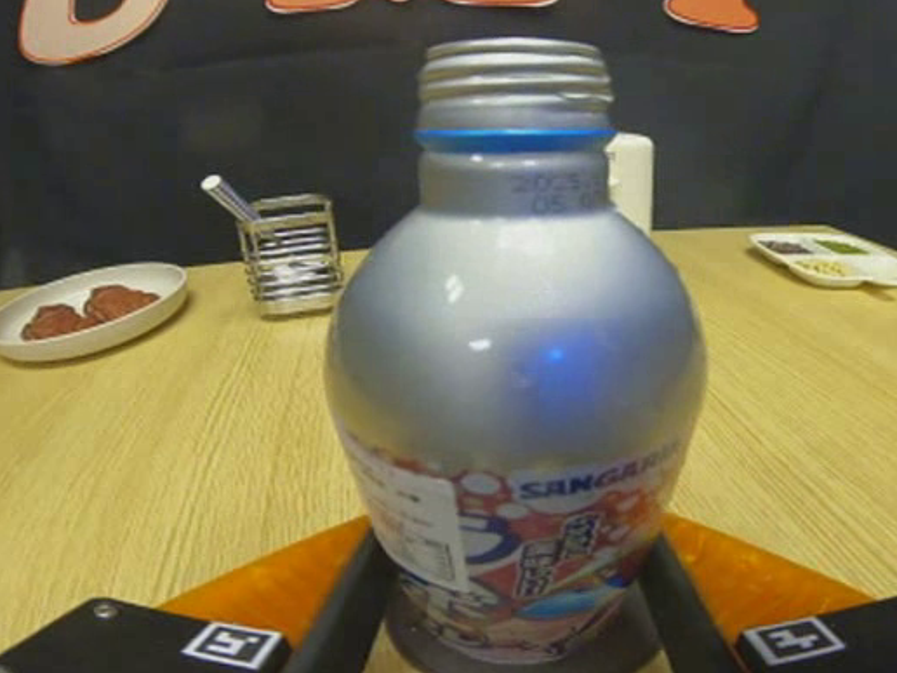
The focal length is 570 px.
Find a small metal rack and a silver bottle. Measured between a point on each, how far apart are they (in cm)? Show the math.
Small metal rack: at (294, 258), depth ≈ 37.0 cm
Silver bottle: at (518, 353), depth ≈ 8.4 cm
Gap across the image ≈ 15.1 cm
Depth gap = 37.0 - 8.4 = 28.6 cm
Straight-line distance = √(gap across the image² + depth gap²) = √(15.1² + 28.6²) = 32.3 cm
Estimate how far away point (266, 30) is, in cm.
52.2
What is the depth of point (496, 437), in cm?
8.6
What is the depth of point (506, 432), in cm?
8.6
